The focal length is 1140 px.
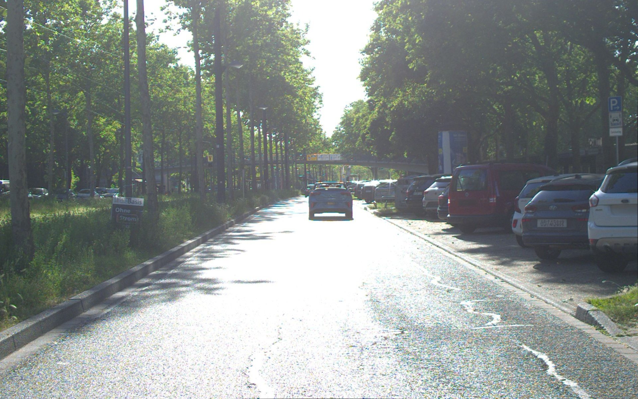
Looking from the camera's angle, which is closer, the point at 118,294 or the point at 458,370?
the point at 458,370

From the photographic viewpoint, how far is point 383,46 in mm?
65092

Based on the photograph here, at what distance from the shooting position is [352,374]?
8.97m

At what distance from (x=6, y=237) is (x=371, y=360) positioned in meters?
6.68

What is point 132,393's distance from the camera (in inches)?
324

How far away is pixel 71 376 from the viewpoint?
29.0 feet

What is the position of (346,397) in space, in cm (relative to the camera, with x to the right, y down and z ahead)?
(21, 142, 806)

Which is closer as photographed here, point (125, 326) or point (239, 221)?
point (125, 326)

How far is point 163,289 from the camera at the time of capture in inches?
624

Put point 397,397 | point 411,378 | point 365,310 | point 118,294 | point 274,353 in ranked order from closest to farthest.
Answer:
point 397,397 → point 411,378 → point 274,353 → point 365,310 → point 118,294

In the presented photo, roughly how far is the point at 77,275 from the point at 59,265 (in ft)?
2.75

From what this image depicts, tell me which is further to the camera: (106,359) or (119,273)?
(119,273)

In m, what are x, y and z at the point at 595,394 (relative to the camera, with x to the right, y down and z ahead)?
(2.02, 1.43, 8.24)

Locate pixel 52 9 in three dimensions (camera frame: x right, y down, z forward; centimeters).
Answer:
(-1313, -917, 5649)

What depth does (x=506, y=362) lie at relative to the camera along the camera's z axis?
9.63 m

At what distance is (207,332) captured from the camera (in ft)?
36.9

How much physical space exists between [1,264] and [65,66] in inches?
2496

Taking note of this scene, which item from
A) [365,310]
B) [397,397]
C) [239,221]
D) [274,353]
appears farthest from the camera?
[239,221]

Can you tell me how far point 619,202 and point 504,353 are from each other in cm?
685

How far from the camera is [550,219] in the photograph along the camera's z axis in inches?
758

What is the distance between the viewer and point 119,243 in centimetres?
1978

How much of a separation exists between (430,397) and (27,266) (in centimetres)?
746

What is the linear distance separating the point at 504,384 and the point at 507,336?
8.57 feet
